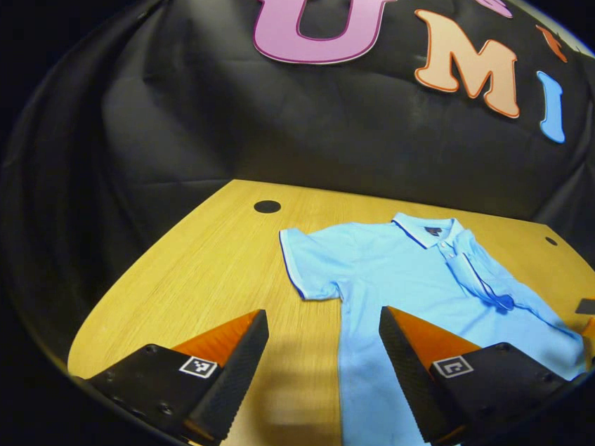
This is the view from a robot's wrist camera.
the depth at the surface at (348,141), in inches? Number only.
17.1
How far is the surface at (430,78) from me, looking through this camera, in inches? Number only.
12.5
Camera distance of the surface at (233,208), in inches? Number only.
16.9
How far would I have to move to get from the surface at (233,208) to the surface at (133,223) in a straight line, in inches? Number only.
16.6
